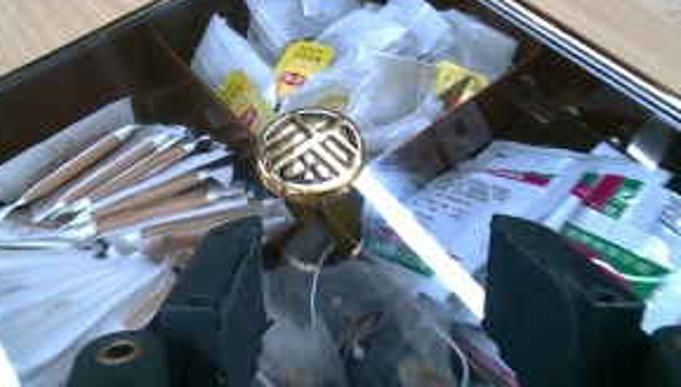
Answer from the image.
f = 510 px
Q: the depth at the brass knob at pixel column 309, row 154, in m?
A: 0.151 m.
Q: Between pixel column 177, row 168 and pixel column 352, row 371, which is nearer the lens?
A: Pixel column 352, row 371.
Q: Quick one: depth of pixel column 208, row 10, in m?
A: 0.240 m.
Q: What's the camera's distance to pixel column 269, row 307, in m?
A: 0.160 m.
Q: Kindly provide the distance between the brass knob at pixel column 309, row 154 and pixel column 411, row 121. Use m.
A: 0.063 m.
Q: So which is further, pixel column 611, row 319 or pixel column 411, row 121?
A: Pixel column 411, row 121.
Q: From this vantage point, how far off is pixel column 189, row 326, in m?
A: 0.069 m.
